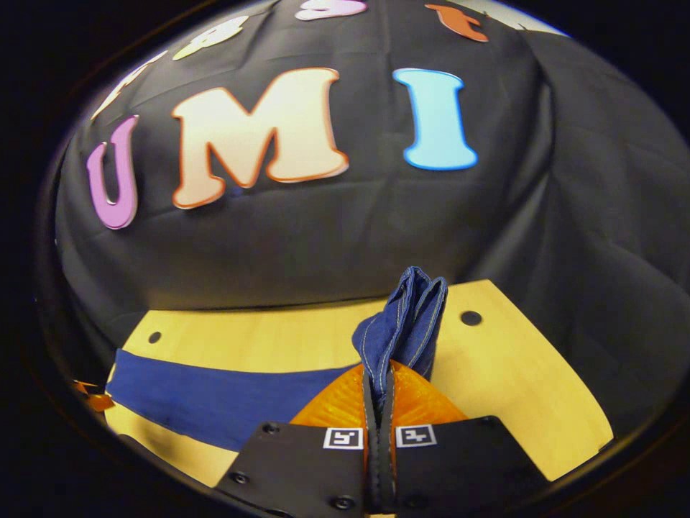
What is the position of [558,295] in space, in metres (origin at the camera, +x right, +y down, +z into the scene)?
(0.701, 0.134, 0.511)

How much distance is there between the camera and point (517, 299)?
0.642 metres

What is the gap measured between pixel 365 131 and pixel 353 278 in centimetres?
36.3

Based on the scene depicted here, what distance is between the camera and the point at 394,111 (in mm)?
368

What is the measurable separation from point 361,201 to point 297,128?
0.701 ft

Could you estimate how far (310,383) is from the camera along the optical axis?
14.12 inches

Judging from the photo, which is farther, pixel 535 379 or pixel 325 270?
pixel 325 270

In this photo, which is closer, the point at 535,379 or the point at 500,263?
the point at 535,379

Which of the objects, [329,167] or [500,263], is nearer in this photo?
[329,167]

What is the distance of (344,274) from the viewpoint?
52.6 cm

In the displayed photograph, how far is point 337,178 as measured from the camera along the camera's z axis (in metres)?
0.424

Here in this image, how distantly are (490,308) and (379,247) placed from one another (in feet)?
1.038

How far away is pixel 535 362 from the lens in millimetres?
283

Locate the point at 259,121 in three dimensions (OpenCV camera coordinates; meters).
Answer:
(-0.180, -0.303, 0.354)

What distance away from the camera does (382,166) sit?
419 mm

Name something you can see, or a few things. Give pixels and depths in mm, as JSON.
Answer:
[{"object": "table", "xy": [535, 403], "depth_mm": 205}, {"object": "jeans", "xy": [218, 399], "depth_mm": 285}]

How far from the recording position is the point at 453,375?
0.324m

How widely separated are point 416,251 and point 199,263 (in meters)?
0.518
